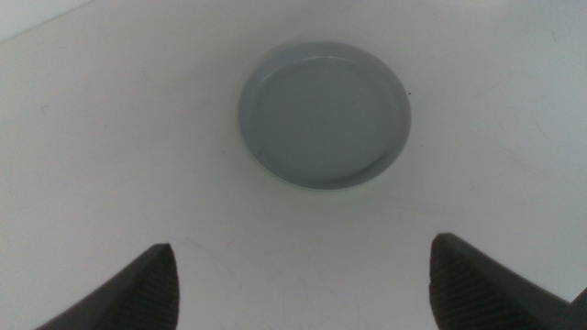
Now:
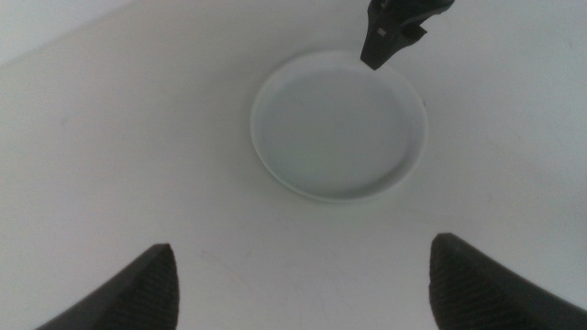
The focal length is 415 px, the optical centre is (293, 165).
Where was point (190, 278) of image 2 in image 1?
hidden
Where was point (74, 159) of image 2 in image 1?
[56, 147]
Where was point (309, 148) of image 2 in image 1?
[295, 137]
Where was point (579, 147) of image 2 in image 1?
[560, 136]
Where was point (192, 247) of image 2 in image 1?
[177, 236]
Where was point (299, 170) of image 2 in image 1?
[285, 159]
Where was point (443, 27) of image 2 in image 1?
[429, 17]
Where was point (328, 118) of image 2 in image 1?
[315, 107]
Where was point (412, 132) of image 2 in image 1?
[397, 121]
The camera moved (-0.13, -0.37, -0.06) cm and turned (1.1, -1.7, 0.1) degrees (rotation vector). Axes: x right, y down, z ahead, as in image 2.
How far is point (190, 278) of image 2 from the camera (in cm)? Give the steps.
In image 1: hidden, so can't triangulate
Estimated depth ≈ 40.5 cm
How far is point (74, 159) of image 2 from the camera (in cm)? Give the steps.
In image 1: (56, 147)
Lens distortion: small
Corrected for the turn = (56, 147) rotated by (-1.1, 1.7, -0.1) degrees = (72, 156)
Parallax in y = 156 − 159 = -3 px, too small to triangulate
Estimated depth ≈ 46.8 cm
